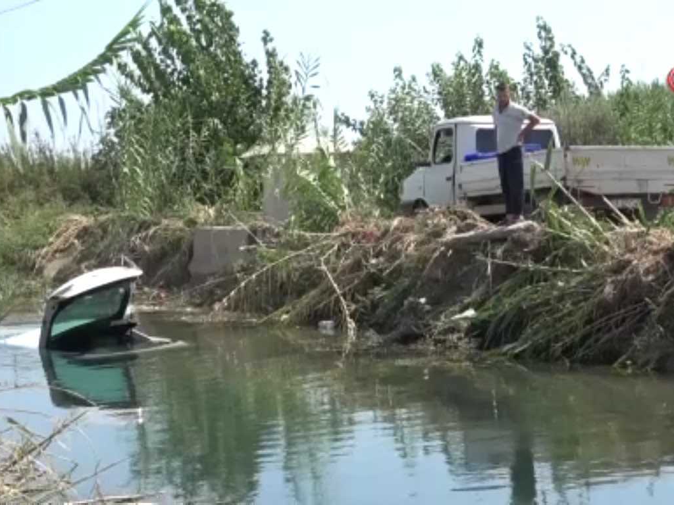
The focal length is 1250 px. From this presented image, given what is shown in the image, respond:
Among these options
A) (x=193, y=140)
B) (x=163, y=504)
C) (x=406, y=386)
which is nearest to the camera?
(x=163, y=504)

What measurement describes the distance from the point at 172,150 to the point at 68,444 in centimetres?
1662

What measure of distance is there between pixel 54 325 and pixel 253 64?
48.6ft

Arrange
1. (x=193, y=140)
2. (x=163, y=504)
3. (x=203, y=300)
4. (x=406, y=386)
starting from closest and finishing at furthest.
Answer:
(x=163, y=504) → (x=406, y=386) → (x=203, y=300) → (x=193, y=140)

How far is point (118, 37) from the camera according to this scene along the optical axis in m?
6.17

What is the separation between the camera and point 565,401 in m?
11.6

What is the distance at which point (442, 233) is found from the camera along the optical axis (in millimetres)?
16883

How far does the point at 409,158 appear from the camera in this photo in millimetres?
25652

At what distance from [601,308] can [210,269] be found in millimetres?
10845

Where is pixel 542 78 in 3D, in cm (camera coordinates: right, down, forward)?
(509, -433, 3091)

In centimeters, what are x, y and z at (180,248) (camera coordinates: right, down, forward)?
(-305, -8, 2443)

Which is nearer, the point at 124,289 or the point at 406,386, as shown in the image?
the point at 406,386

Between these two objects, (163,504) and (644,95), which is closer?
(163,504)

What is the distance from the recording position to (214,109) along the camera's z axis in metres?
28.8

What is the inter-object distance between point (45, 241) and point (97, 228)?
177cm

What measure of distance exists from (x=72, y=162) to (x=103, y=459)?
979 inches

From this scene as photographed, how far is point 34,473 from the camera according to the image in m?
7.34

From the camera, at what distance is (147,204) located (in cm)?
2595

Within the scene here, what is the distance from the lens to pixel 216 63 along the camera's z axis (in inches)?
1159

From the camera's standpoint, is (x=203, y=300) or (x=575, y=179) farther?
(x=203, y=300)

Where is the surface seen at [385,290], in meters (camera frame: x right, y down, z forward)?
(0.66, 0.53, 17.11)

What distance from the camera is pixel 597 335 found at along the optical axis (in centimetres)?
1337

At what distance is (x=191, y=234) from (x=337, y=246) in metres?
6.14
